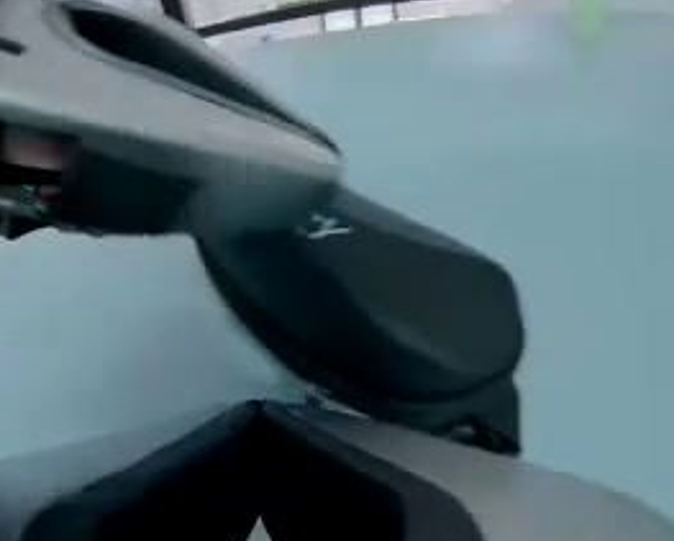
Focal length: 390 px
Measured from the camera, the closer of point (583, 93) and point (472, 55) is point (583, 93).
A straight line from point (203, 55) to point (472, 55) would be 427 mm long.
A straight line from point (424, 252) to point (439, 280) would be 9 mm long.
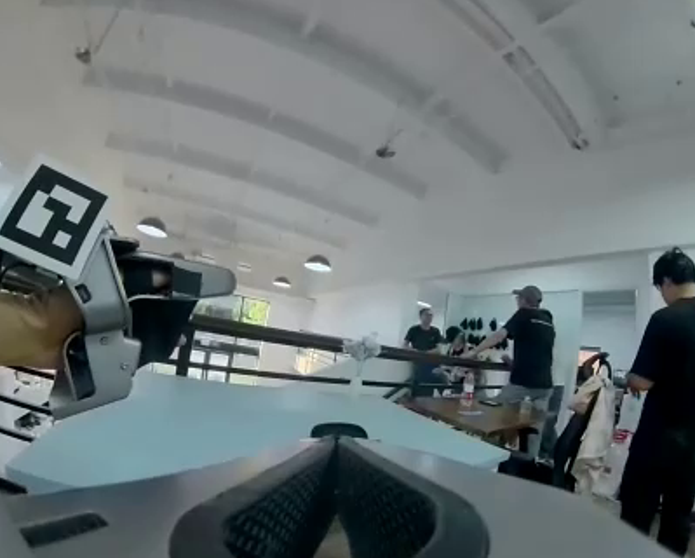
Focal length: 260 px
Measured from the camera, the closer of point (277, 105) and point (128, 333) is point (128, 333).
A straight line from point (530, 131) to point (577, 342) would be 3204 mm long.
A straight line from point (478, 210) to point (533, 347) would be 2323 mm long.
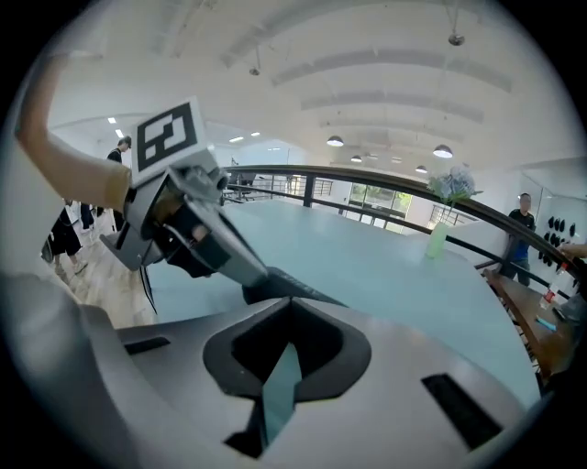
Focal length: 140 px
Measured from the camera, the closer of point (393, 290) and point (359, 243) is point (393, 290).
A straight line from point (181, 136) to point (214, 252) would be 94 mm long.
A straight line from point (359, 243) to point (387, 288) would be 213 mm long.
